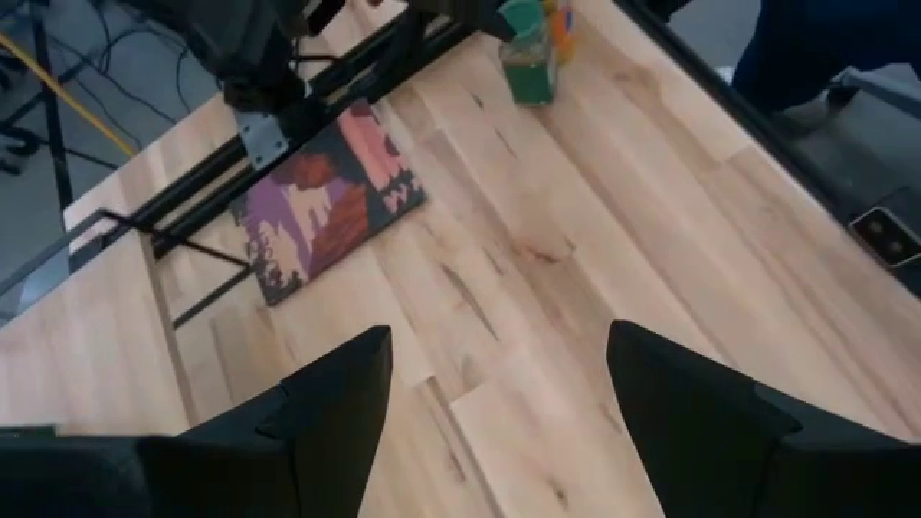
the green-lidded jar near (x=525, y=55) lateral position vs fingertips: right by 1.7 in
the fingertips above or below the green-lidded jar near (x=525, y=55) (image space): below
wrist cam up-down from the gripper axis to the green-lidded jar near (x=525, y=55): up by 3.5 in
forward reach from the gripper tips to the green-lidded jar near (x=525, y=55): 14.2 in
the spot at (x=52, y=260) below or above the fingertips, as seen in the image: above
